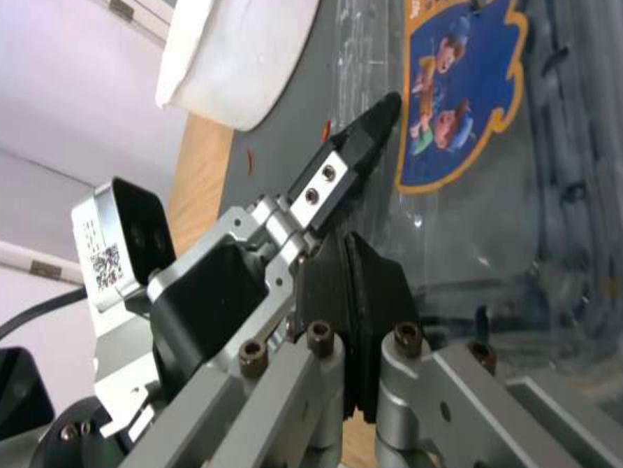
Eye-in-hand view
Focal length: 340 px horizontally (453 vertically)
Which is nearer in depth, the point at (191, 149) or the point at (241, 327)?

The point at (241, 327)

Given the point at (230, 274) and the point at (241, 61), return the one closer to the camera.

The point at (230, 274)

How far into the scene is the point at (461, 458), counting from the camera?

7 cm

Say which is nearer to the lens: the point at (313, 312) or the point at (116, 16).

The point at (313, 312)

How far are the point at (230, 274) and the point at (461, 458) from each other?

9 cm

